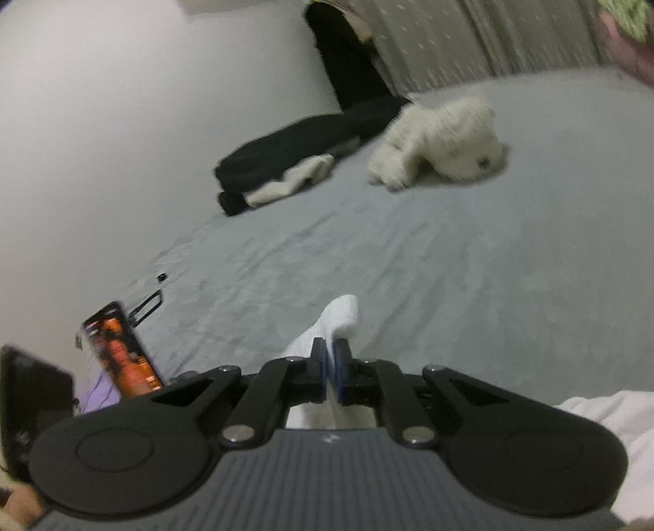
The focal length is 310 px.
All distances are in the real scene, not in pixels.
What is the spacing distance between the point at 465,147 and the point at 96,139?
1.600 meters

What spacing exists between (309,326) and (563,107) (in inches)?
28.94

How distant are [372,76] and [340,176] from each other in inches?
76.23

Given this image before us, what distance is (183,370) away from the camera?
38.0cm

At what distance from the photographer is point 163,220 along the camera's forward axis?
1413 mm

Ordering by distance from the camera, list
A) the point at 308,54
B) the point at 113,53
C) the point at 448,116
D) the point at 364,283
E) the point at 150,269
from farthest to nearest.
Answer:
1. the point at 308,54
2. the point at 113,53
3. the point at 150,269
4. the point at 448,116
5. the point at 364,283

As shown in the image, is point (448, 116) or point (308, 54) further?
point (308, 54)

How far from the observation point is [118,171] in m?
1.233

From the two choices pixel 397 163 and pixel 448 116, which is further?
pixel 397 163

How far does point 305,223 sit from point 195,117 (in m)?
1.392

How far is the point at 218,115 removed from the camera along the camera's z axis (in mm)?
1590

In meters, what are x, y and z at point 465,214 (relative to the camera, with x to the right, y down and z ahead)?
(0.177, -0.066, 0.363)

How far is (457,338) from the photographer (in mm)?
234

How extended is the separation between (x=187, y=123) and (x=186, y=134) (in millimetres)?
66

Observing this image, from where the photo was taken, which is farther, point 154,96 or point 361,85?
point 361,85

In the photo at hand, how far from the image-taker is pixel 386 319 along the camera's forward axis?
0.958 feet

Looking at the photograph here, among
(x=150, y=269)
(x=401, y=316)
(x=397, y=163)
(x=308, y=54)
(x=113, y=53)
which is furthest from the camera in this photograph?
(x=308, y=54)

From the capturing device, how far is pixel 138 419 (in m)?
0.054

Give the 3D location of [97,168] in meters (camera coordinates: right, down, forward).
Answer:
(-1.123, -0.482, 1.145)

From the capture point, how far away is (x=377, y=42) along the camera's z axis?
1.917 metres

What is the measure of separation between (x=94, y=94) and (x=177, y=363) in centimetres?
157.4

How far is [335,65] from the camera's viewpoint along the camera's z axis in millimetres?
2047

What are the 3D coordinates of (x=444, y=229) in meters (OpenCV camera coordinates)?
(0.145, -0.045, 0.360)
